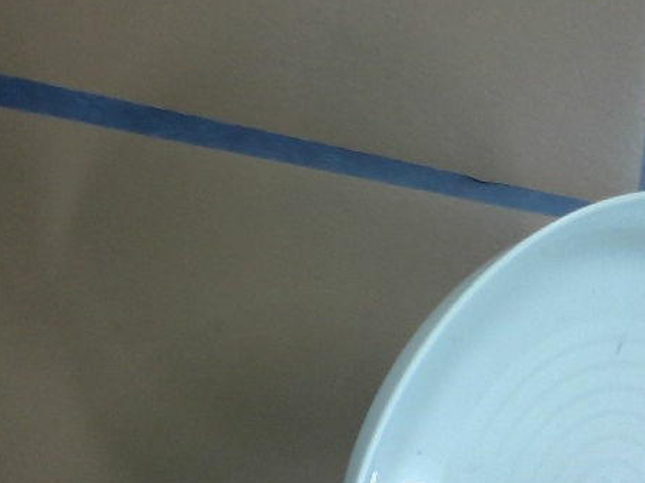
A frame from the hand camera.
does the spot at pixel column 365, row 403 sit closer to the lens than the spot at pixel column 39, row 433 does
A: Yes
B: No
B: No
does the spot at pixel column 343, row 306 sit closer to the lens than the spot at pixel column 75, row 407 does
A: Yes
B: No
B: No
does the spot at pixel column 39, row 3 sit closer to the lens than the spot at pixel column 396, row 445 does
A: Yes
B: No
B: No
Tell me the distance from the viewpoint to the spot at pixel column 498, row 466.
A: 18.7 cm
B: 33.1 cm
A: 18.7 cm
